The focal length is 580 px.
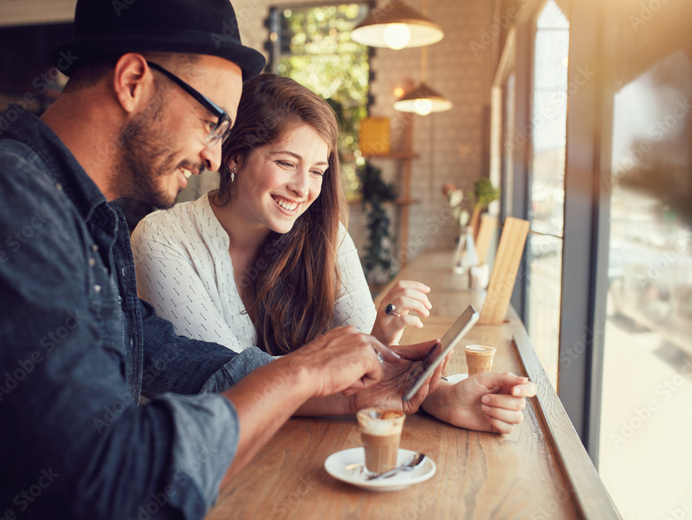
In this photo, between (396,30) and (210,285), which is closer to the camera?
(210,285)

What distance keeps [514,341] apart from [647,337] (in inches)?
18.3

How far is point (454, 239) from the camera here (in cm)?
695

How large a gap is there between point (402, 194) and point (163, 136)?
6569 mm

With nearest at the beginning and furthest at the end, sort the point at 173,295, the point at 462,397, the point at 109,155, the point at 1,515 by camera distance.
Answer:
the point at 1,515
the point at 109,155
the point at 462,397
the point at 173,295

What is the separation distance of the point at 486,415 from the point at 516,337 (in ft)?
3.38

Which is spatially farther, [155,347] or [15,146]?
[155,347]

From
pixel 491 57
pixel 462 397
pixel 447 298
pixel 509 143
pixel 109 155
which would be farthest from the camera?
pixel 491 57

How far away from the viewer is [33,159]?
89 centimetres

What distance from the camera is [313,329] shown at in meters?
1.88

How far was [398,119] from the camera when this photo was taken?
741 cm

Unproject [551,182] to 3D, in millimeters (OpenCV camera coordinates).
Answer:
(1069, -401, 3034)

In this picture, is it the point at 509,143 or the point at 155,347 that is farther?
the point at 509,143

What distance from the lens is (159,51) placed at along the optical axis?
100 centimetres

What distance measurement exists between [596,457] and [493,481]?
1.37 m

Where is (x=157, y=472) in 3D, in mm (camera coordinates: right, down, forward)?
(-245, 276, 748)

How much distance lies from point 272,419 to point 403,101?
4.85 metres

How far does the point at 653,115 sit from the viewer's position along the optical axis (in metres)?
1.69

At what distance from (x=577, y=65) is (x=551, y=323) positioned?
125 cm

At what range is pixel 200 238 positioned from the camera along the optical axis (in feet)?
5.83

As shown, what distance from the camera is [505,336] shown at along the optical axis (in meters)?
2.21

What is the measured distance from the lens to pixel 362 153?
7.27m

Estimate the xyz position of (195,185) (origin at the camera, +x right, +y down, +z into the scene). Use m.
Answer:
(-2.03, -1.01, 7.78)
